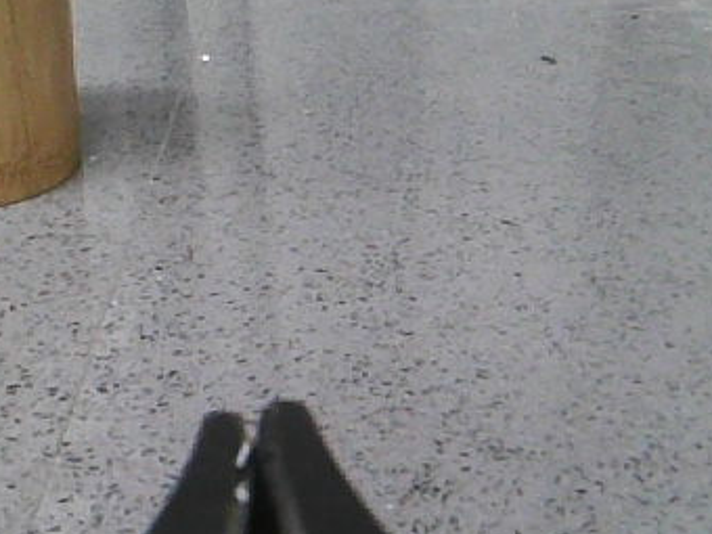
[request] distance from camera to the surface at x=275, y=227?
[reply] about 0.334 m
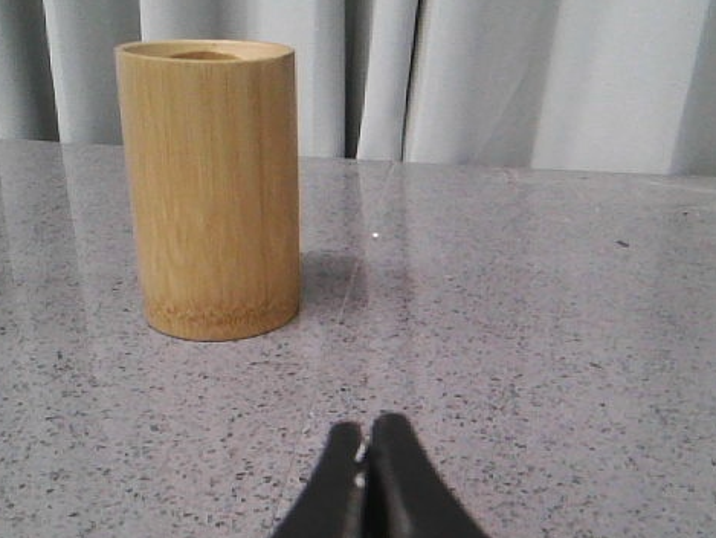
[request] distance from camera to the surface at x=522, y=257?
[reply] about 0.466 m
